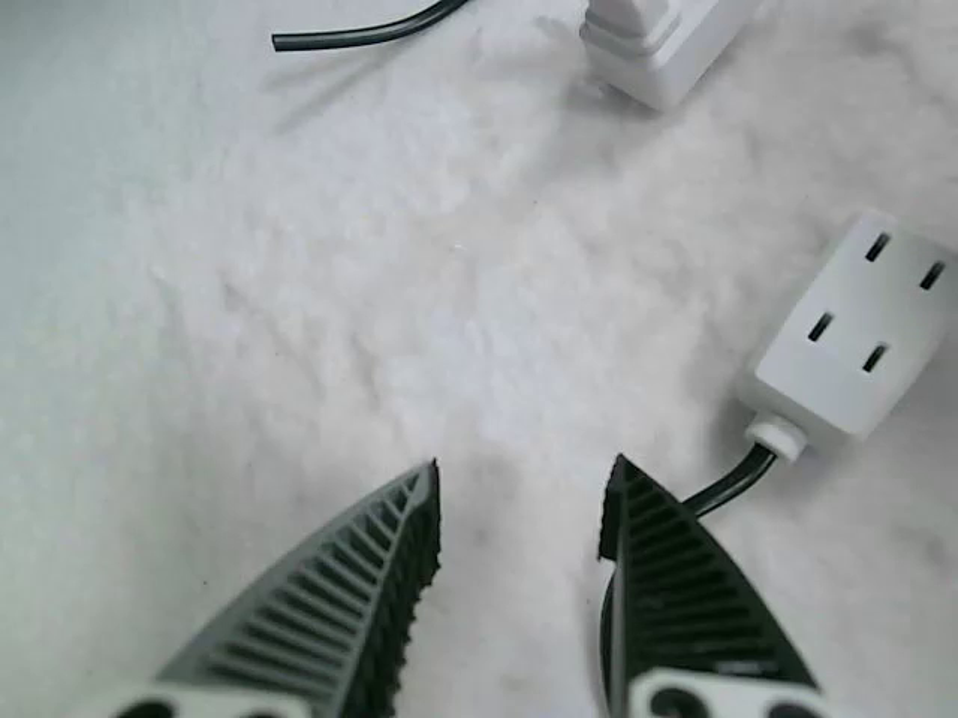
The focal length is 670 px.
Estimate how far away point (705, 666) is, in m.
0.081
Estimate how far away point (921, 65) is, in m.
0.169
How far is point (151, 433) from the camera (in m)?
0.198
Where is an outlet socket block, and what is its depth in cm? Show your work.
Pixel: (850, 332)
Edges: (794, 422), (926, 241)
Span in the image = sqrt((926 - 794)**2 + (422 - 241)**2) = 224 px
Physical span ~ 4.6 cm
Depth = focal length * physical span / span in the image = 670 * 4.6 / 224 = 13.8 cm
